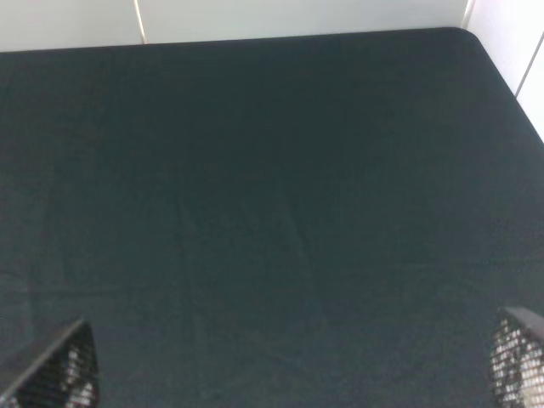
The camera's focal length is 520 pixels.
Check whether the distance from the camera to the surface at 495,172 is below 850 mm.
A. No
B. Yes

B. Yes

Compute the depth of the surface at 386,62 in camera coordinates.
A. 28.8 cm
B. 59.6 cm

B. 59.6 cm

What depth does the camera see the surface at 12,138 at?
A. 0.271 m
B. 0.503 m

B. 0.503 m

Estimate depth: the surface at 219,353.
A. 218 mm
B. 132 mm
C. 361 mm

C. 361 mm

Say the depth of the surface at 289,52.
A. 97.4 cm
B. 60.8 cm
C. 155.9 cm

B. 60.8 cm

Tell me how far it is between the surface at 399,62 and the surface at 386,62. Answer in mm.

15 mm

